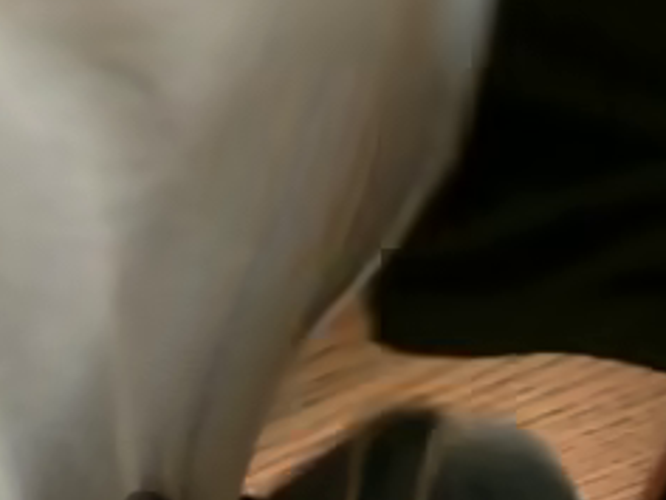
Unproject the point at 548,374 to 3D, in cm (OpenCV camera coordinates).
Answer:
(5.5, 3.2, 25.0)

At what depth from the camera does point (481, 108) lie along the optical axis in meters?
0.219

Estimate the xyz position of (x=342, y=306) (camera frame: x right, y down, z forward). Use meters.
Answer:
(0.002, 0.015, 0.244)

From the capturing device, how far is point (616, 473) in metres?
0.259

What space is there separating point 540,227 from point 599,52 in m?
0.042

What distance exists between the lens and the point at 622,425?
25.5cm

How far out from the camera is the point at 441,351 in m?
0.240

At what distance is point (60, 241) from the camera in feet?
0.660

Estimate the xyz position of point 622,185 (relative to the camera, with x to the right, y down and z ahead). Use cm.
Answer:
(6.5, -1.5, 22.2)

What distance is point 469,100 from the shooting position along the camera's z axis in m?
0.219

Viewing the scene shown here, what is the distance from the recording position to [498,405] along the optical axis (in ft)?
0.832

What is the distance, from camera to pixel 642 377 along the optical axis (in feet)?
0.819

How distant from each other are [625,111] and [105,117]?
0.116m

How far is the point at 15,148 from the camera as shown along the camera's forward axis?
0.655 feet
